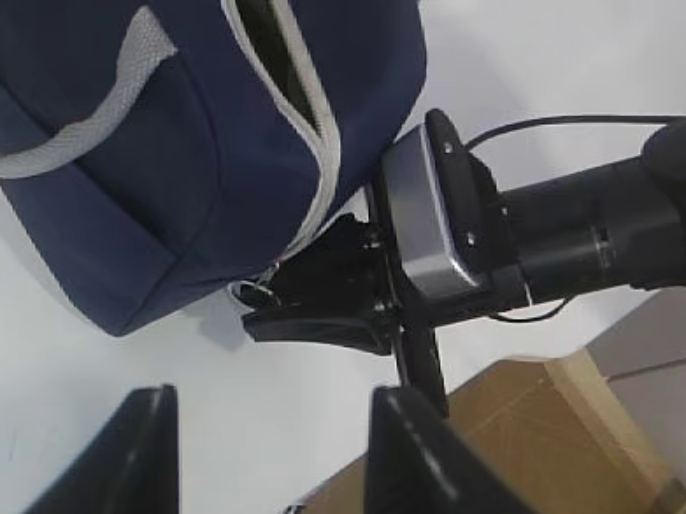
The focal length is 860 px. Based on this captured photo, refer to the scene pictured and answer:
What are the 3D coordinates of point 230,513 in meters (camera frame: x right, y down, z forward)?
(-0.061, 0.138, 0.468)

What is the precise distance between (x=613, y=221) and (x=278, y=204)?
0.133 meters

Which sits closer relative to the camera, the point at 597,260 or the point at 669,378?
the point at 597,260

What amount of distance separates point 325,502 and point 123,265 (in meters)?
0.993

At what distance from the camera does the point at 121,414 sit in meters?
0.105

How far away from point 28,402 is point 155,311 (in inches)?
3.48

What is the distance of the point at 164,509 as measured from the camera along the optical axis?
0.102 m

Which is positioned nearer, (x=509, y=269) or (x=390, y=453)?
(x=390, y=453)

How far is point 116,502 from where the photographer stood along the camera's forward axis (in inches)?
3.36

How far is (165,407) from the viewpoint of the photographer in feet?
0.352

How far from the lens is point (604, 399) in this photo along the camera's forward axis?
160.1 centimetres

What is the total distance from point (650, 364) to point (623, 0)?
87.8 cm

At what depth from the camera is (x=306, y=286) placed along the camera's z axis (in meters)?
0.382

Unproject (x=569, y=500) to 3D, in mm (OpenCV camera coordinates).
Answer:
(382, 415, 1547)

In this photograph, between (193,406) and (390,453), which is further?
(193,406)

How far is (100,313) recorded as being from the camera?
433 mm

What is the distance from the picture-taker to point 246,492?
0.475 meters
